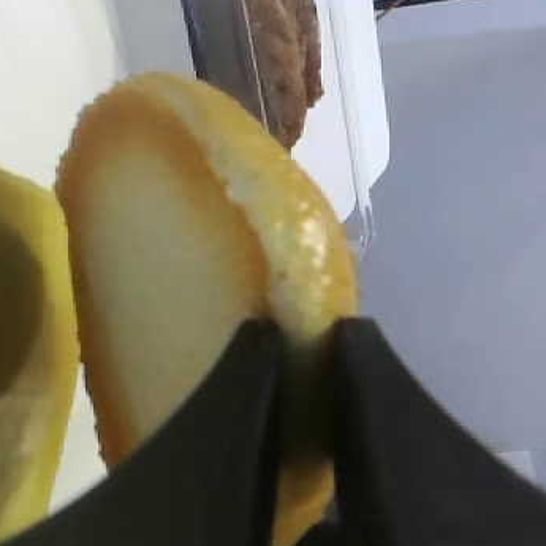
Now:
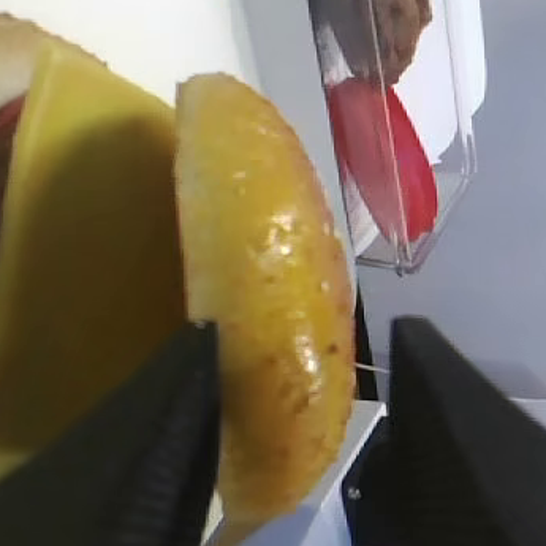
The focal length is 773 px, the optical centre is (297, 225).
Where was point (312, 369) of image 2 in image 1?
hidden
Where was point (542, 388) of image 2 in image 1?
hidden
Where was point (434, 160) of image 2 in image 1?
hidden
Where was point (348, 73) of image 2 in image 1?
hidden
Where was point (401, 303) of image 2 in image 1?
hidden
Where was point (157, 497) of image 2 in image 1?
on the gripper
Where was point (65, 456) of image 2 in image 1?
on the gripper
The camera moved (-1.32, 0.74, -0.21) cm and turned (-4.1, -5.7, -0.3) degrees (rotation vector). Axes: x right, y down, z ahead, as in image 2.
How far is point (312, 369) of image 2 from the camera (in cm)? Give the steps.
Same point in image 1: hidden, so can't triangulate
Estimated depth ≈ 12.3 cm
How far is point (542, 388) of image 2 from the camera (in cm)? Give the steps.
Same point in image 1: hidden, so can't triangulate
Estimated depth ≈ 196.0 cm
